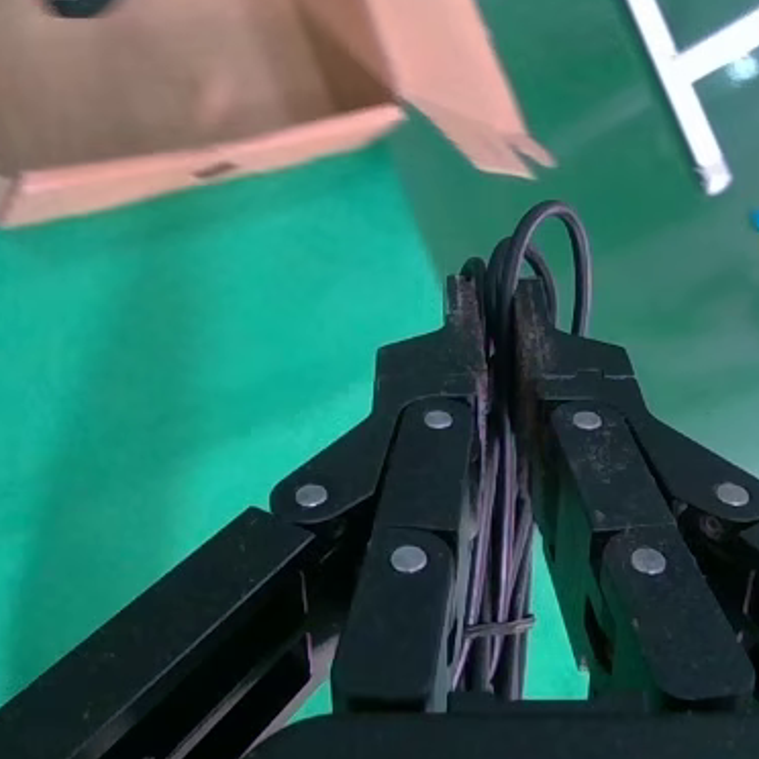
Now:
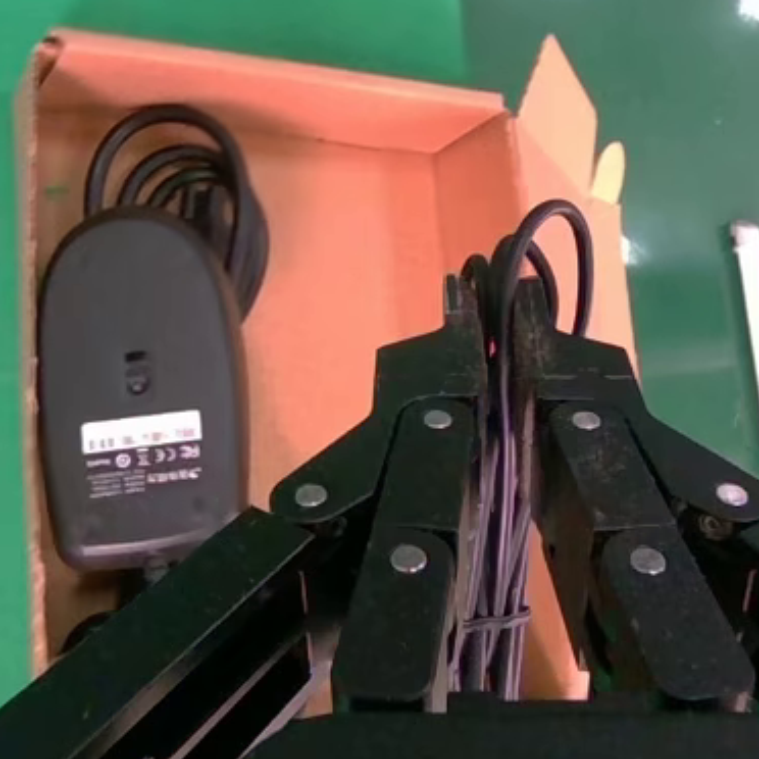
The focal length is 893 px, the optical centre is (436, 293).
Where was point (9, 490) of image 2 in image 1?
out of view
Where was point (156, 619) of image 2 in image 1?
on the gripper
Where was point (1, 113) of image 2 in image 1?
out of view
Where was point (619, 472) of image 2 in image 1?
on the gripper
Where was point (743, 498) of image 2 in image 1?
on the gripper
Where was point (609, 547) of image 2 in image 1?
on the gripper
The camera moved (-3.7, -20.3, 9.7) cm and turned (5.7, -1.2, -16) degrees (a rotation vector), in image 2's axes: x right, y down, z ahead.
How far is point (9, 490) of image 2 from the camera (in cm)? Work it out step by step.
Match in image 1: out of view, so can't triangulate
Depth ≈ 27.7 cm
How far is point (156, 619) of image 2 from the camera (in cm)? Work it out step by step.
Match in image 1: it moves with the camera, so can't triangulate
Depth ≈ 8.5 cm
